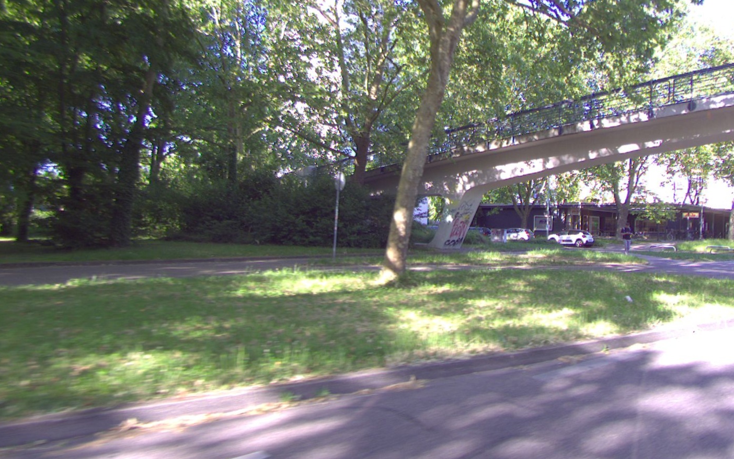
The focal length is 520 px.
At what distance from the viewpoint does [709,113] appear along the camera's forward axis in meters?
16.9

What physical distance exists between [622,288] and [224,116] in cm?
1869

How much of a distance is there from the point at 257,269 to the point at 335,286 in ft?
14.5

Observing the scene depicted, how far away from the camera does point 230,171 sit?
94.0 ft

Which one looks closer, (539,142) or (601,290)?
(601,290)

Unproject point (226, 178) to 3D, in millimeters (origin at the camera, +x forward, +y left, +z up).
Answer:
(28528, 7553, 2674)

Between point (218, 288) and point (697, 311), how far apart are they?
835 cm

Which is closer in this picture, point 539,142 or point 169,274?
point 169,274

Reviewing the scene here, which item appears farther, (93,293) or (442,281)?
(442,281)

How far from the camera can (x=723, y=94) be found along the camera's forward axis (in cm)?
1555

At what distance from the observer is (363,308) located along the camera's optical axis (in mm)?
8299

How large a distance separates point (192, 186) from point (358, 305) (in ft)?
66.9

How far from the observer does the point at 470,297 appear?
9.70 meters

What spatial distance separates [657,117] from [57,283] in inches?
725

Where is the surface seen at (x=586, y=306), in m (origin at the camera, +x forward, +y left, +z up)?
(8.50, -3.68, -1.24)

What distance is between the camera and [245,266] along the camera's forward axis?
14724mm

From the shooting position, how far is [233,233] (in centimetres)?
2379

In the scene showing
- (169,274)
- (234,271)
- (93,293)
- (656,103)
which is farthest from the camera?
(656,103)

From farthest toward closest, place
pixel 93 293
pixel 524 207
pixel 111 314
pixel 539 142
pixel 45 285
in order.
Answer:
pixel 524 207 → pixel 539 142 → pixel 45 285 → pixel 93 293 → pixel 111 314

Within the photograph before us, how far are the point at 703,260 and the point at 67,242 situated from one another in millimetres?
25645

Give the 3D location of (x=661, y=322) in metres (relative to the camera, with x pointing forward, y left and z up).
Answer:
(7.63, -4.46, -1.36)

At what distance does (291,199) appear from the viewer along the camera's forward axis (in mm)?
23357

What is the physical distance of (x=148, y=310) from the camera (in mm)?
7726
